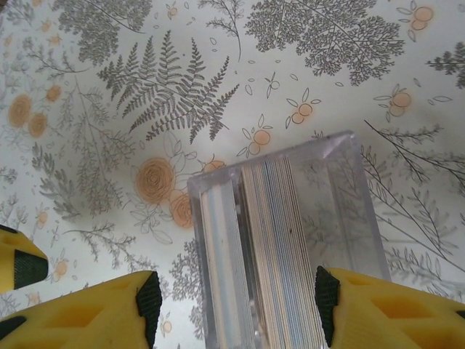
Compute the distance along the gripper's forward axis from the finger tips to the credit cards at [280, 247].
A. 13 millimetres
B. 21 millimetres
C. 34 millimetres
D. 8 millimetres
C
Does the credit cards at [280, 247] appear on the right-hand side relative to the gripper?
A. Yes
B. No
A
